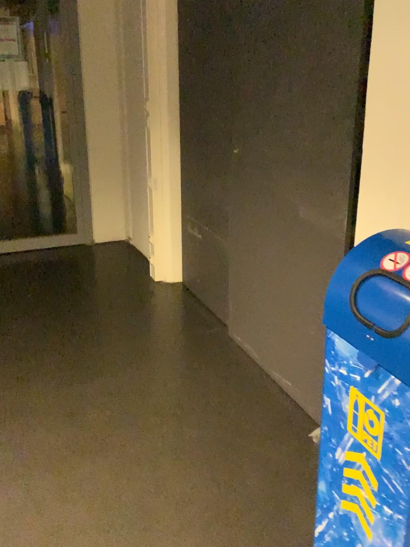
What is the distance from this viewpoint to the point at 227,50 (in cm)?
293

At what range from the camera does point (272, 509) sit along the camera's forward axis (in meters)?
2.11

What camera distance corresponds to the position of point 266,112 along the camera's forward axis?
8.57 feet

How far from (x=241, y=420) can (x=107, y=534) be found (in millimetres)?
798

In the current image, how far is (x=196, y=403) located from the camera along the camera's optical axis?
273 cm

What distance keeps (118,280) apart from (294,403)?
1939mm

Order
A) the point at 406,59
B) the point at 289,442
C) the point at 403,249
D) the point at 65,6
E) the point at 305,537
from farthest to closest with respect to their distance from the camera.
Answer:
1. the point at 65,6
2. the point at 289,442
3. the point at 305,537
4. the point at 406,59
5. the point at 403,249

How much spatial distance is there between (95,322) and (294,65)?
76.4 inches

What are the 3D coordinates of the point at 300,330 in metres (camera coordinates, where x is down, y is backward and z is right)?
(0.25, -2.59, 0.41)

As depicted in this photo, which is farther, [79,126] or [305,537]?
[79,126]

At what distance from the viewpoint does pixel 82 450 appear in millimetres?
2414

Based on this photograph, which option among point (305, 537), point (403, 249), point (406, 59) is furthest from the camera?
point (305, 537)

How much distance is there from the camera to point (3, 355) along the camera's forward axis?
3.18m

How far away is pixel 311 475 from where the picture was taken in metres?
2.26

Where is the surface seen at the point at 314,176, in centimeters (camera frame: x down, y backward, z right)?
(-38, -232, 43)

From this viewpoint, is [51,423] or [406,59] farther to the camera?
[51,423]

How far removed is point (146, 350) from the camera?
322 cm

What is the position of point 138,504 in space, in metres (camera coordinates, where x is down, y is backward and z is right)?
(0.81, -2.13, -0.24)

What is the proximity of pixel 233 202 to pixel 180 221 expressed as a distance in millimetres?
992

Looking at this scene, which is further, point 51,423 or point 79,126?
point 79,126

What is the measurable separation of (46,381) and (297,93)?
1786 millimetres

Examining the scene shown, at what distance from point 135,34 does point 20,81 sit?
102 cm

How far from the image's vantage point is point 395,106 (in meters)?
1.74
